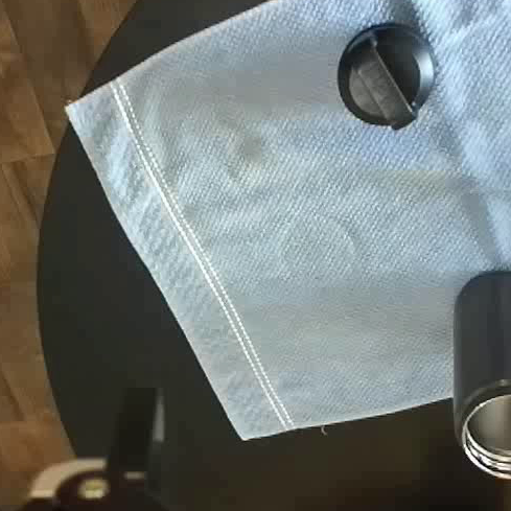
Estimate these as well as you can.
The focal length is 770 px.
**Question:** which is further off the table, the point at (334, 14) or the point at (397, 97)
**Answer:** point at (397, 97)

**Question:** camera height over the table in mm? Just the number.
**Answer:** 688

